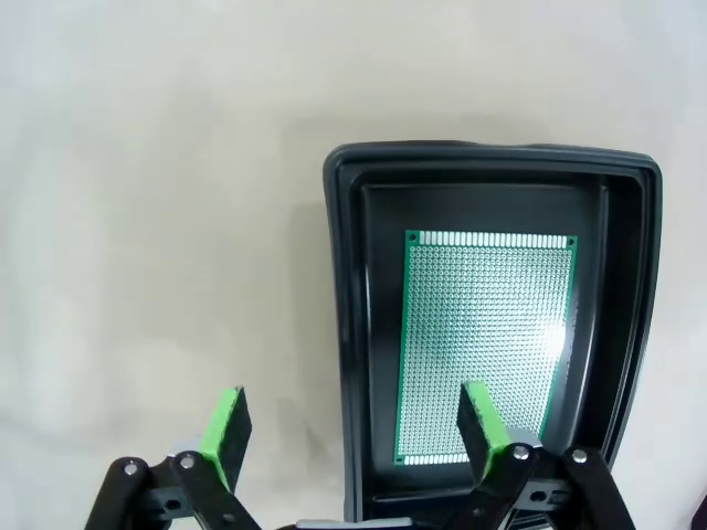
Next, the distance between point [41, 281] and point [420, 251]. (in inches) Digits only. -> 7.9
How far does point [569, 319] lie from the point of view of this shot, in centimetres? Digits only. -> 17.1
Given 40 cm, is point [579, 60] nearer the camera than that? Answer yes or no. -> yes
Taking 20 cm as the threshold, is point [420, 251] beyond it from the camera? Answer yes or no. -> no
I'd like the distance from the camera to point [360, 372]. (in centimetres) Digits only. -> 15.3
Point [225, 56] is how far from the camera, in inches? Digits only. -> 5.8
